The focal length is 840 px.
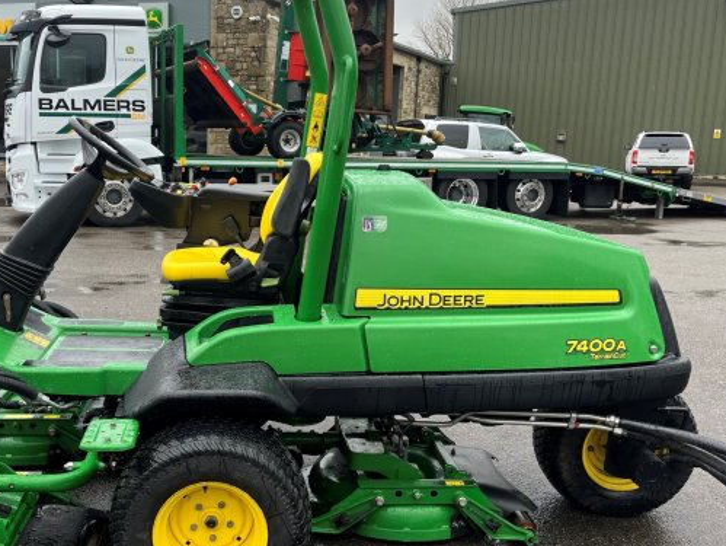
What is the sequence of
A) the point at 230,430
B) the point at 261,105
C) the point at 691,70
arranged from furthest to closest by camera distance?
the point at 691,70 > the point at 261,105 > the point at 230,430

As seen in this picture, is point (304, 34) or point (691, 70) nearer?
point (304, 34)

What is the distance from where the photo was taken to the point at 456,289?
2993 mm

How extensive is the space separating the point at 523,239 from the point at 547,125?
27232mm

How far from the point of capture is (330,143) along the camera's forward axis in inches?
110

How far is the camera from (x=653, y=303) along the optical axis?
10.6 ft

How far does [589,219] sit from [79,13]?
10.0 m

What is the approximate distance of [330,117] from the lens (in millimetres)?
2792

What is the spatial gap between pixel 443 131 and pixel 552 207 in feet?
9.11

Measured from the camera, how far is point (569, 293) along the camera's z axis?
310 centimetres

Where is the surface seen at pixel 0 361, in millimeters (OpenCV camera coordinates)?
(-1391, 341, 3120)

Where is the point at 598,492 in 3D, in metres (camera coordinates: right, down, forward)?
(0.98, 0.92, 3.61)

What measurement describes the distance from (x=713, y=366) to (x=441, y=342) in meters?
3.88

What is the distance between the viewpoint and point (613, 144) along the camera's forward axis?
93.2 ft

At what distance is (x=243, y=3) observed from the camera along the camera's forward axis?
1995 centimetres

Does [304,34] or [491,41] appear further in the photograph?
[491,41]

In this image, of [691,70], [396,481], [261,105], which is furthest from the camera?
[691,70]

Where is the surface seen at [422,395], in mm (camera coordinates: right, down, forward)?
(200, 416, 2886)

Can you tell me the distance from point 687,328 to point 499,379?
4.83 m

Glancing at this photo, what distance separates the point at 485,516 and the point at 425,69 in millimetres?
26997

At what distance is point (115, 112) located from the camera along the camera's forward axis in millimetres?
11572

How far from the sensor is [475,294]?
3007 millimetres

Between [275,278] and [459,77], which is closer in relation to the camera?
[275,278]
